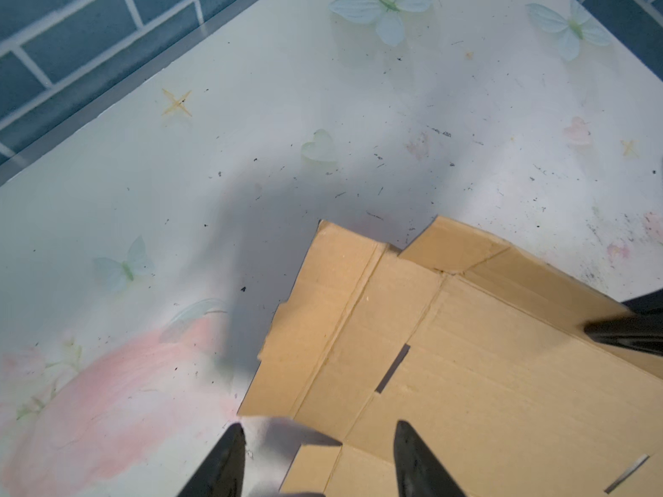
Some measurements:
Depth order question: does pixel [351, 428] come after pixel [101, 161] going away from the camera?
no

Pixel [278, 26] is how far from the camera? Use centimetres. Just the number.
31.2

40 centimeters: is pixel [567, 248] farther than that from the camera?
no

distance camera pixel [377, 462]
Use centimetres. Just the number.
20.6

